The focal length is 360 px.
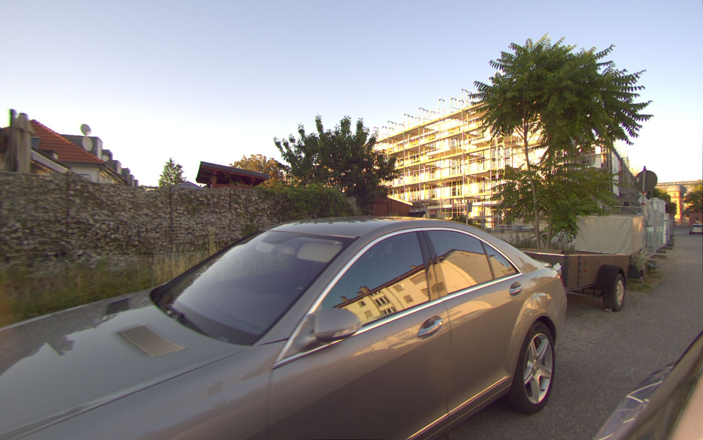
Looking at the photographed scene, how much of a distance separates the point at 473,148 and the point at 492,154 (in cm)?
316

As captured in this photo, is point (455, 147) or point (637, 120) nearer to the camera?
point (637, 120)

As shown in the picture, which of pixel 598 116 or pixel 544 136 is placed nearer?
pixel 598 116

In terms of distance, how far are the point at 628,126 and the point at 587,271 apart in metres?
7.11

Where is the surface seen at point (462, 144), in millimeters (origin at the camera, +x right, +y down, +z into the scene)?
(12357, -7326, 38799)

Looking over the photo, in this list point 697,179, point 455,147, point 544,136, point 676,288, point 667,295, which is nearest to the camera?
point 667,295

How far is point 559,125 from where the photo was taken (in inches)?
384

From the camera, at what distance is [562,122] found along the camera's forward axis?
9.24 m

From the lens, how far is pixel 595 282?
233 inches

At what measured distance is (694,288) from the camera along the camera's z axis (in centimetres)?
793

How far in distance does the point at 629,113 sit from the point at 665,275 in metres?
4.30

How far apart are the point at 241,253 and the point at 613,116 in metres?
10.4

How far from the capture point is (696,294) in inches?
288

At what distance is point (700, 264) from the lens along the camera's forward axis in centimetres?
1219

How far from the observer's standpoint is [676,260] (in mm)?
13559

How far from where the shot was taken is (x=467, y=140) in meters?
38.3

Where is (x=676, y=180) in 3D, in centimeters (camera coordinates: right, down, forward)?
(4256, -440, 4687)

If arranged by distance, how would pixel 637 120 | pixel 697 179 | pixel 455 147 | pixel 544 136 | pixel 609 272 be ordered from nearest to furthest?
pixel 609 272 → pixel 637 120 → pixel 544 136 → pixel 455 147 → pixel 697 179

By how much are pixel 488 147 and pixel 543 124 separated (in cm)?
2458

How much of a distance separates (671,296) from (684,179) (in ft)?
177

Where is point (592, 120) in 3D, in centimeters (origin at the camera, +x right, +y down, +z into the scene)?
(640, -240, 947)

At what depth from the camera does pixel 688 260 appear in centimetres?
1329
